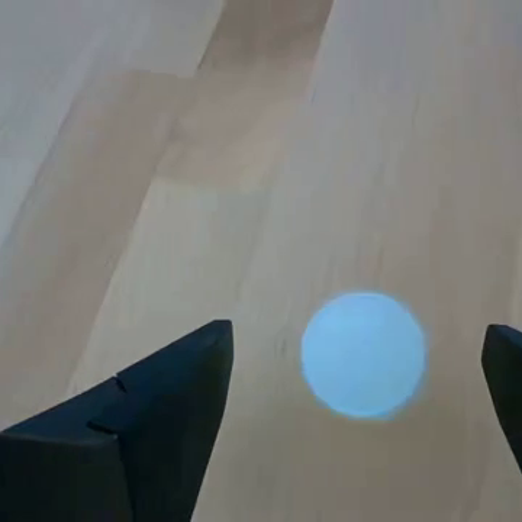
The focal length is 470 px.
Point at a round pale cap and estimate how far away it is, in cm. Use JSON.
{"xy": [364, 355], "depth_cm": 9.7}
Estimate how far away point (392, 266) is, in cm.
16.9
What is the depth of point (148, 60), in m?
0.20
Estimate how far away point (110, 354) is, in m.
0.16
